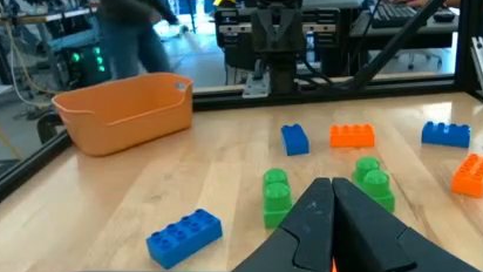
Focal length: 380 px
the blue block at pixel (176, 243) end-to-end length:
6.6 cm.
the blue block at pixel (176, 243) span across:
3.2 cm.
